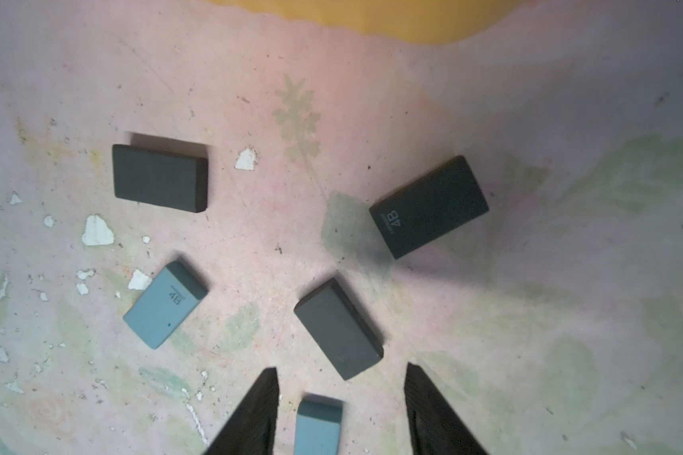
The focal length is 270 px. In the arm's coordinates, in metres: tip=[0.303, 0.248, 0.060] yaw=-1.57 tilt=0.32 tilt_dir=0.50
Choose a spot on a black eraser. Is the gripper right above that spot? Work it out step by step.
Black eraser: at (338, 334)
Going straight down, the gripper lands at: (347, 320)
Error right in the image ~ -0.005 m
Error up in the image ~ -0.007 m
Image right, in the arm's axes = (cos(yaw), sin(yaw)) = (cos(-1.57), sin(-1.57)) = (0.001, -1.000)
Image up, in the arm's axes = (-sin(yaw), cos(yaw)) = (1.000, 0.001)
Move = error right * image right + error up * image up = -0.005 * (0.001, -1.000) + (-0.007) * (1.000, 0.001) = (-0.007, 0.005) m
New position = tip + move = (0.303, 0.248) + (-0.007, 0.005) = (0.296, 0.253) m
Distance to move = sqrt((-0.007)**2 + 0.005**2) = 0.009 m
Lined up (within 0.02 m)? 0.009 < 0.02, so yes
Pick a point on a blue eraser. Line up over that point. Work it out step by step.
Blue eraser: at (318, 426)
Going straight down, the gripper lands at: (347, 320)
Error right in the image ~ -0.016 m
Error up in the image ~ -0.060 m
Image right, in the arm's axes = (cos(yaw), sin(yaw)) = (cos(-1.57), sin(-1.57)) = (0.001, -1.000)
Image up, in the arm's axes = (-sin(yaw), cos(yaw)) = (1.000, 0.001)
Move = error right * image right + error up * image up = -0.016 * (0.001, -1.000) + (-0.060) * (1.000, 0.001) = (-0.060, 0.016) m
New position = tip + move = (0.303, 0.248) + (-0.060, 0.016) = (0.243, 0.264) m
Distance to move = sqrt((-0.060)**2 + 0.016**2) = 0.062 m
Already lined up (within 0.02 m)? 0.062 >= 0.02, so no
